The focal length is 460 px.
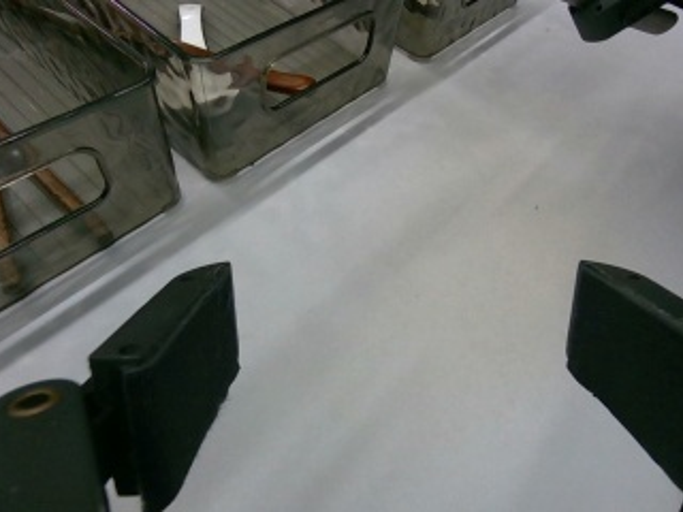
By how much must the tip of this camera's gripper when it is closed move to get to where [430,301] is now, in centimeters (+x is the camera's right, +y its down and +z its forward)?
(2.8, 1.5, 11.7)

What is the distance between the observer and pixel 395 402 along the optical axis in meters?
0.200

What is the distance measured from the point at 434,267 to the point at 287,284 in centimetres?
7.7

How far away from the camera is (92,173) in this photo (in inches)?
9.76

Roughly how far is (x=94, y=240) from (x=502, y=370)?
0.197m

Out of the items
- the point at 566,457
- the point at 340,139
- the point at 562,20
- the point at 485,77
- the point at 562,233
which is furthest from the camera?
the point at 562,20

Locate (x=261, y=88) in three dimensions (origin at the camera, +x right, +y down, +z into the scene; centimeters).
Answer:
(-3.9, -8.2, 22.8)

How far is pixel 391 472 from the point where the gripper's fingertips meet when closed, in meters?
0.107

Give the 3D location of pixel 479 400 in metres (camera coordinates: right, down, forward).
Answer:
(0.062, 0.065, 0.204)

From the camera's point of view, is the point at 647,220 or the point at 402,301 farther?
the point at 647,220

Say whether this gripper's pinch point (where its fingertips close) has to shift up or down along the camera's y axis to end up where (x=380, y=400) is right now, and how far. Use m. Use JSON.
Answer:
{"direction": "down", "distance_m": 0.055}

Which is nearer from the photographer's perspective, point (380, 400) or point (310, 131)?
point (380, 400)

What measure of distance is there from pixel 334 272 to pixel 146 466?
6.63 inches

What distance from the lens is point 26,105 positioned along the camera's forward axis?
0.884 feet

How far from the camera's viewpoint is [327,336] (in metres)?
0.214

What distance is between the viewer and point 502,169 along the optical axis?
11.29 inches

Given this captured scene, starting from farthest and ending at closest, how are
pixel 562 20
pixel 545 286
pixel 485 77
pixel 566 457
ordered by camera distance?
pixel 562 20 > pixel 485 77 > pixel 545 286 > pixel 566 457

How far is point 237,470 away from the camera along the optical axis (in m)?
0.180

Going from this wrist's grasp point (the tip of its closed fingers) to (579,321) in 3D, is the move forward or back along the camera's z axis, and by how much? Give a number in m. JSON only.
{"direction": "back", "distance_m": 0.021}

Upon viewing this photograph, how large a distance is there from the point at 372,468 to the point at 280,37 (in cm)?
19.2

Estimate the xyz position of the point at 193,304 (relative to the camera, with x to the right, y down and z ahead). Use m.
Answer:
(-0.026, 0.008, 0.082)

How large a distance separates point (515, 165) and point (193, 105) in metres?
0.194

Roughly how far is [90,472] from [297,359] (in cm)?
15.6

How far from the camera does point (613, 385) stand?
0.274 ft

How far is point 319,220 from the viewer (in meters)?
0.250

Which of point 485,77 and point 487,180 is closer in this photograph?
point 487,180

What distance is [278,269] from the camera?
0.756 feet
